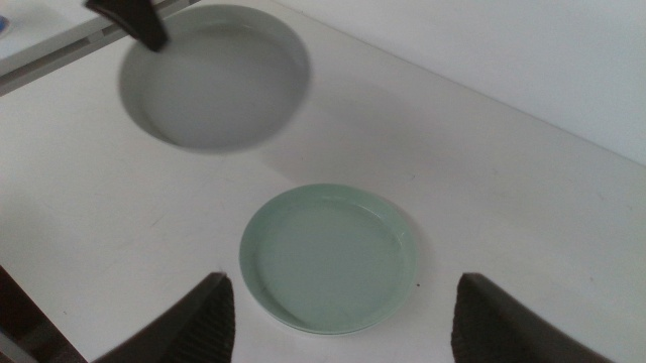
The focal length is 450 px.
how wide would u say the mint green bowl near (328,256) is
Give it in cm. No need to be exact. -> Somewhere near 19 centimeters.
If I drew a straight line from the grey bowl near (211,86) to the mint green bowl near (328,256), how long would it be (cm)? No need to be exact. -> It comes to 21 centimeters.
